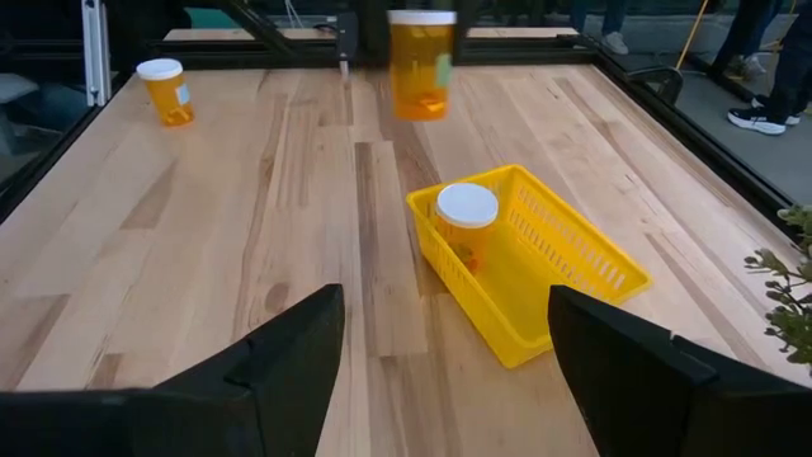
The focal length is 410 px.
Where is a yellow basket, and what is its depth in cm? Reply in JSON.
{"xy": [551, 249], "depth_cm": 34.4}
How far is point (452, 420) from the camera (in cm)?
25.5
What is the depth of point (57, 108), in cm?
106.1
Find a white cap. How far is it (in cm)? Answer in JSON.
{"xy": [466, 201], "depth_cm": 30.7}
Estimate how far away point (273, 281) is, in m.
0.330
